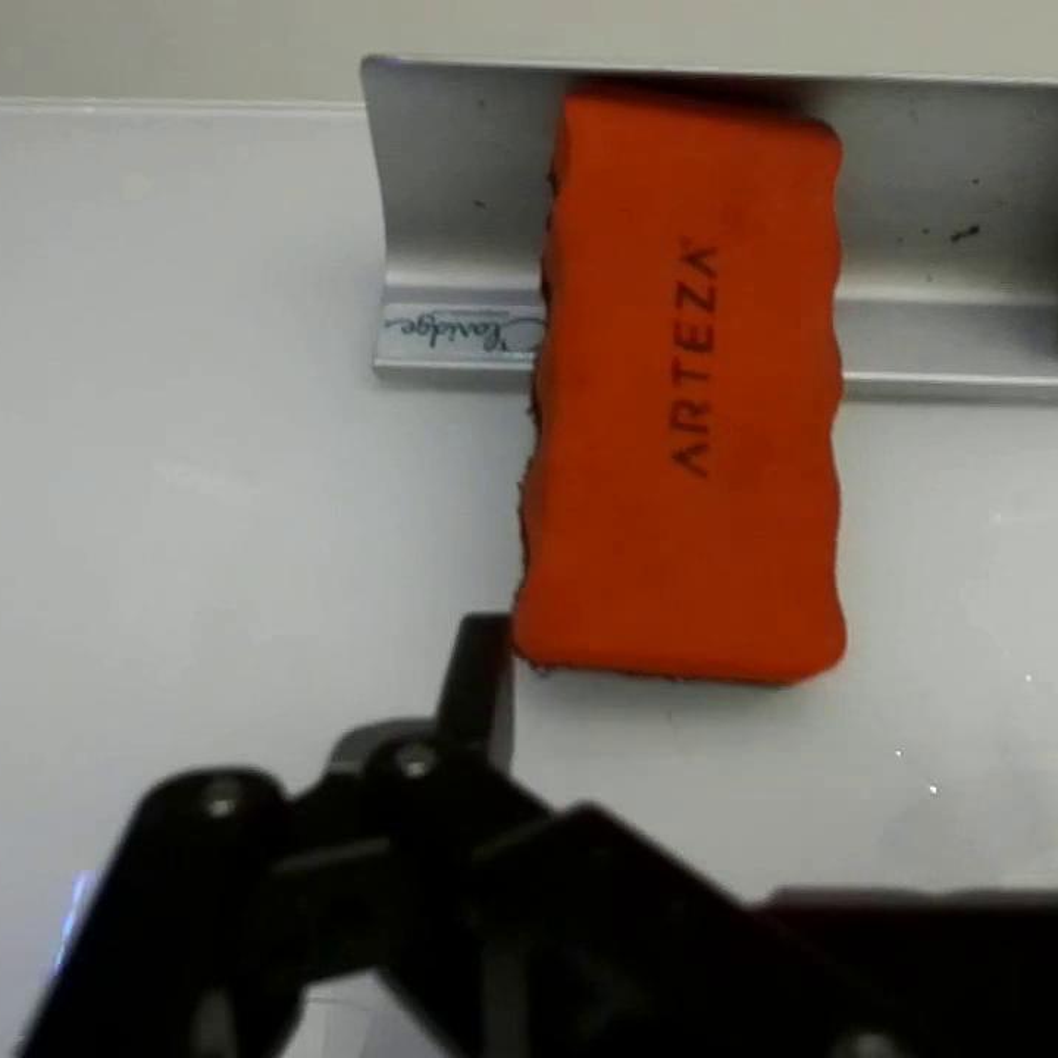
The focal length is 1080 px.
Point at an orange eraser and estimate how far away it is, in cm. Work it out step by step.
Location: (689, 387)
Opposite edges: (537, 376), (839, 397)
Size in pixels = √((839 − 537)² + (397 − 376)²) = 303 px
True size ≈ 5.3 cm
Depth = focal length × true size ÷ size in pixels = 1080 × 5.3 ÷ 303 = 18.9 cm
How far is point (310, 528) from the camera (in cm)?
22.2
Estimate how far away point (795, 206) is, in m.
0.201
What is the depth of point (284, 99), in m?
0.283
